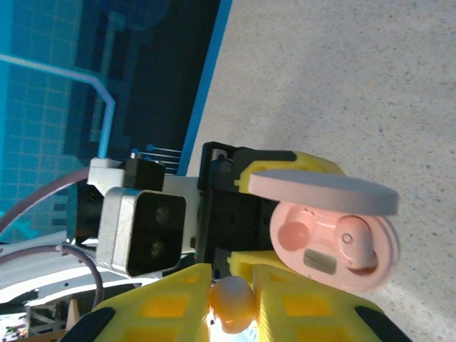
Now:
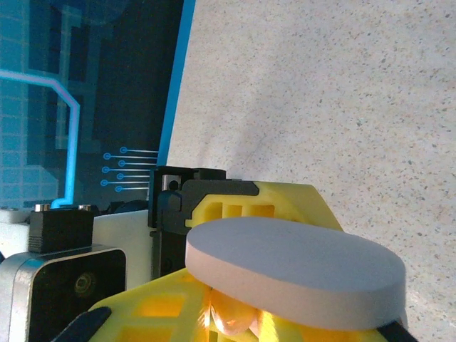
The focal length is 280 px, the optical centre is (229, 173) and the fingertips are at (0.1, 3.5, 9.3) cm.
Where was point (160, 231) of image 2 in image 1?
[211, 190]
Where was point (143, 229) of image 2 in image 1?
[194, 190]
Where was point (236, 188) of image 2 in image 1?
[278, 156]
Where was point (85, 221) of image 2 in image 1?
[160, 173]
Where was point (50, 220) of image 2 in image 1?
[141, 165]
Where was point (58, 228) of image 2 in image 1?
[145, 172]
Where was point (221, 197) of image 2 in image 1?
[265, 162]
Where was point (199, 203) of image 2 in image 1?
[246, 167]
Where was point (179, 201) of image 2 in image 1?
[230, 166]
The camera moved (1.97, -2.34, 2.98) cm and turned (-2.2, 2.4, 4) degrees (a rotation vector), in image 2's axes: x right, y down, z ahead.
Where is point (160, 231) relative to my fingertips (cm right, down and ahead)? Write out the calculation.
Same point in image 1: (211, 190)
Lens distortion: small
Without the rotation = (211, 190) rotated by (2.2, -2.4, -4) degrees = (200, 181)
Parallax in y = 181 − 231 = -50 px
Pixels from centre = 181 − 173 = 8 px
Depth = (focal length × move down − pixels from centre × move ahead) ÷ parallax = (280 × (-2.34) − 8 × 2.98) ÷ (-50) = (-655.2 − 23.84) ÷ (-50) = -679.04 ÷ (-50) = 13.6 cm
Right of the camera = (x − centre x) × depth ÷ focal length = (160 − 229) × 13.6 ÷ 280 = -3.4 cm
Down from the camera = (y − centre y) × depth ÷ focal length = (231 − 173) × 13.6 ÷ 280 = 2.8 cm
Offset = (right, down, depth) − fingertips = (-3.4, 2.8, 13.6) − (0.1, 3.5, 9.3) = (-3.5, -0.7, 4.3) cm
Between the fingers? no
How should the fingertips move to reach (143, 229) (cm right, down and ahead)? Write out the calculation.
Same point in image 1: (194, 190)
Lens distortion: small
Without the rotation = (194, 190) rotated by (2.2, -2.4, -4) degrees = (183, 182)
Parallax in y = 182 − 229 = -47 px
Pixels from centre = 182 − 173 = 9 px
Depth = (focal length × move down − pixels from centre × move ahead) ÷ parallax = (280 × (-2.34) − 9 × 2.98) ÷ (-47) = (-655.2 − 26.82) ÷ (-47) = -682.02 ÷ (-47) = 14.5 cm
Right of the camera = (x − centre x) × depth ÷ focal length = (143 − 229) × 14.5 ÷ 280 = -4.5 cm
Down from the camera = (y − centre y) × depth ÷ focal length = (229 − 173) × 14.5 ÷ 280 = 2.9 cm
Offset = (right, down, depth) − fingertips = (-4.5, 2.9, 14.5) − (0.1, 3.5, 9.3) = (-4.6, -0.6, 5.2) cm
Between the fingers? no
